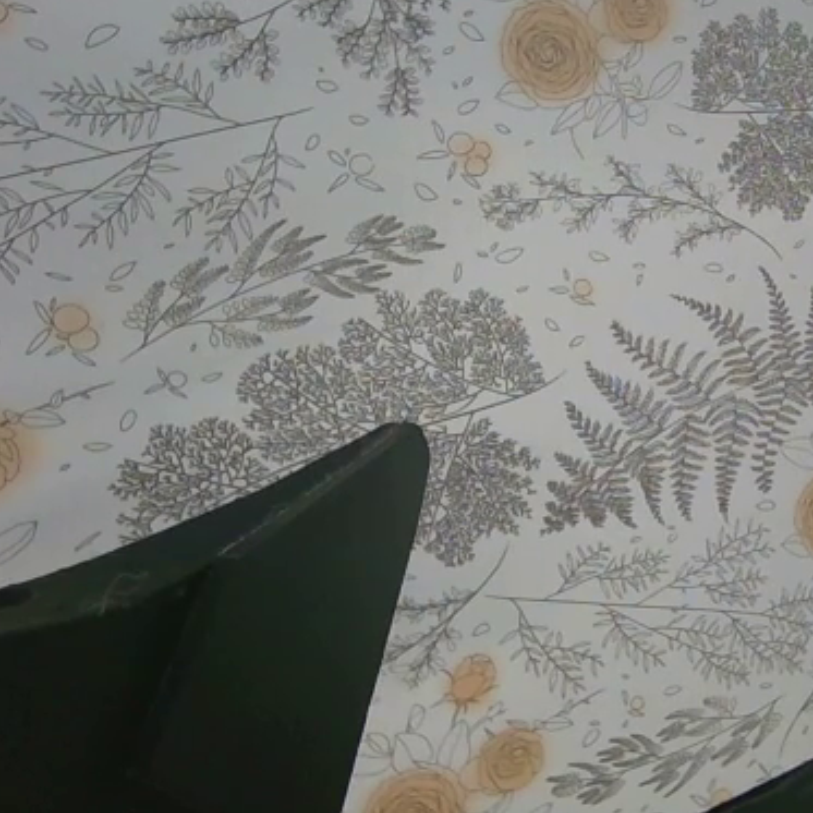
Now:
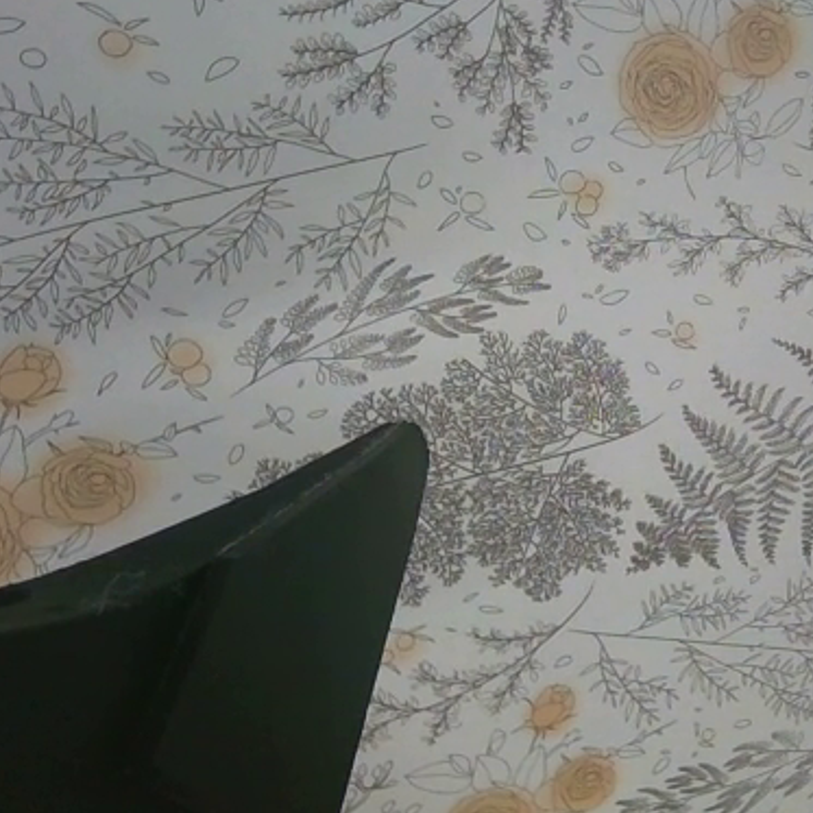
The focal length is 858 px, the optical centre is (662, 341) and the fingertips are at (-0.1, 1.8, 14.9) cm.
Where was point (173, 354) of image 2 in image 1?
[58, 319]
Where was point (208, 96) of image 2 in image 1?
[88, 63]
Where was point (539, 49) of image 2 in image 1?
[420, 16]
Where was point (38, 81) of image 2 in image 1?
out of view
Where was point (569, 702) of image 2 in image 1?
[490, 673]
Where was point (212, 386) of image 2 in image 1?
[100, 352]
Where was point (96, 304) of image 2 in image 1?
out of view
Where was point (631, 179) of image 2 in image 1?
[518, 140]
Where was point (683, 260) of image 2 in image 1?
[576, 218]
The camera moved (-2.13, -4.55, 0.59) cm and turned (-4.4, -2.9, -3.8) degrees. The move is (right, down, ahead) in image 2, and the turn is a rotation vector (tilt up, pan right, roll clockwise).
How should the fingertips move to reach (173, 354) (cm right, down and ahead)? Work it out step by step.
Same point in image 1: (58, 319)
Lens distortion: small
Corrected for the turn = (58, 319) rotated by (4.4, 2.9, 3.8) degrees = (122, 217)
Parallax in y = 217 − 354 = -137 px
Pixels from centre = 217 − 341 = -124 px
Depth = (focal length × move down − pixels from centre × move ahead) / parallax = (858 × (-4.55) − (-124) × 0.59) / (-137) = (-3903.9 − (-73.16)) / (-137) = -3830.74 / (-137) = 28.0 cm
Right of the camera ≈ -16.2 cm
Down from the camera ≈ 0.4 cm
Offset = (right, down, depth) − fingertips = (-16.2, 0.4, 28.0) − (-0.1, 1.8, 14.9) = (-16.1, -1.4, 13.1) cm
Would closing now pinch that exact spot? no
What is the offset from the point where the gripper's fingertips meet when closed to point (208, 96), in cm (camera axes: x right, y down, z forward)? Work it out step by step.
Same point in image 1: (88, 63)
Lens distortion: small
Corrected for the turn = (88, 63) rotated by (4.4, 2.9, 3.8) degrees = (155, -38)
Parallax in y = -38 − 96 = -134 px
Pixels from centre = -38 − 341 = -379 px
Depth = (focal length × move down − pixels from centre × move ahead) / parallax = (858 × (-4.55) − (-379) × 0.59) / (-134) = (-3903.9 − (-223.61)) / (-134) = -3680.29 / (-134) = 27.5 cm
Right of the camera ≈ -14.8 cm
Down from the camera ≈ -7.9 cm
Offset = (right, down, depth) − fingertips = (-14.8, -7.9, 27.5) − (-0.1, 1.8, 14.9) = (-14.7, -9.7, 12.6) cm
Would closing now pinch that exact spot? no
